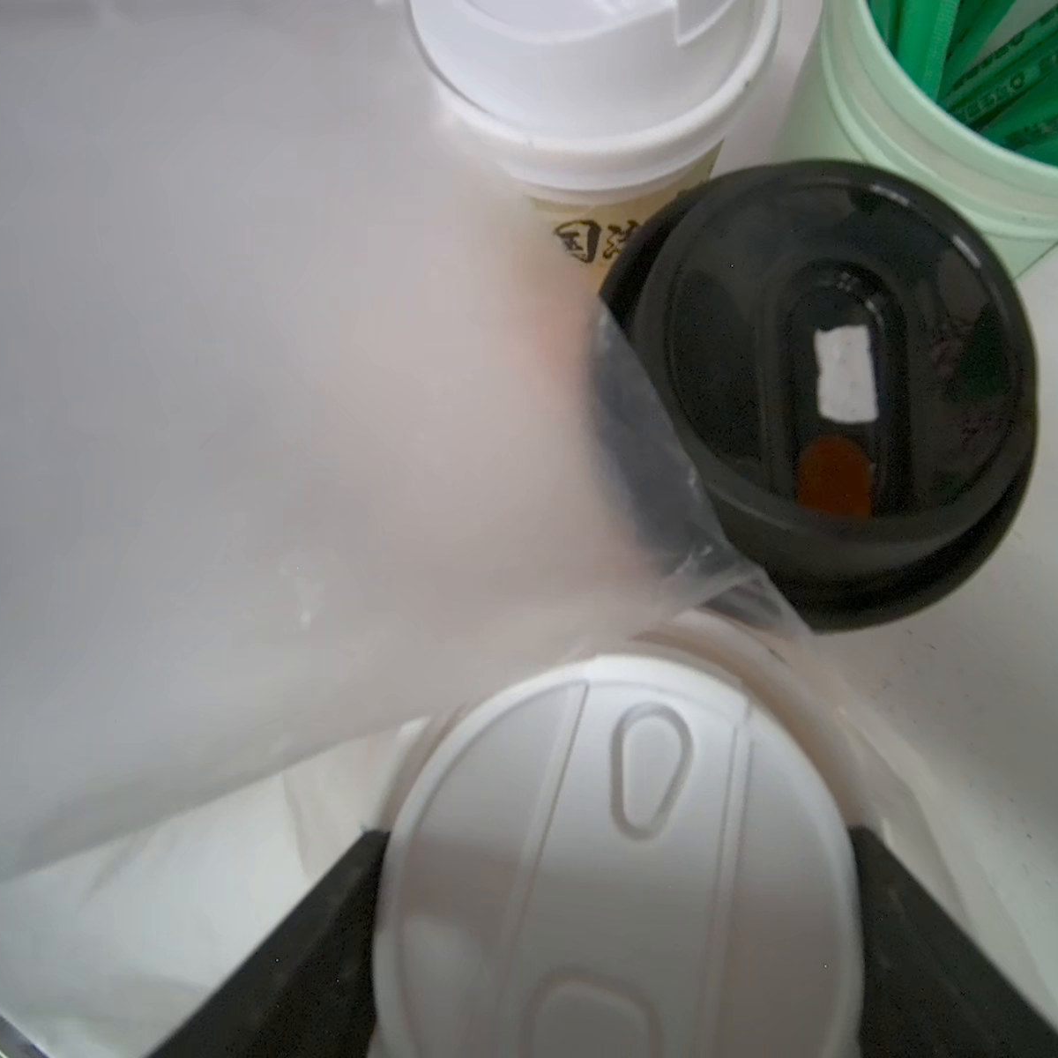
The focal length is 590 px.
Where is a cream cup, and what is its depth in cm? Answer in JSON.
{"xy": [582, 240], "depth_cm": 15.3}
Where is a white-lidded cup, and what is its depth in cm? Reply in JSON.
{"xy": [626, 760], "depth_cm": 8.4}
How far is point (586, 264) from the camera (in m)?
0.16
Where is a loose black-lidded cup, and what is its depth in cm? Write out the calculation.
Position in the image: (820, 392)
Endpoints: (744, 170), (961, 583)
Size in the image = sqrt((961 - 744)^2 + (583 - 170)^2) = 467 px
Actual size: about 8.1 cm
Distance = focal length * actual size / size in the image = 590 * 8.1 / 467 = 10.2 cm
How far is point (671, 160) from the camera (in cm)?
12.7
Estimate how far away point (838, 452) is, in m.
0.10
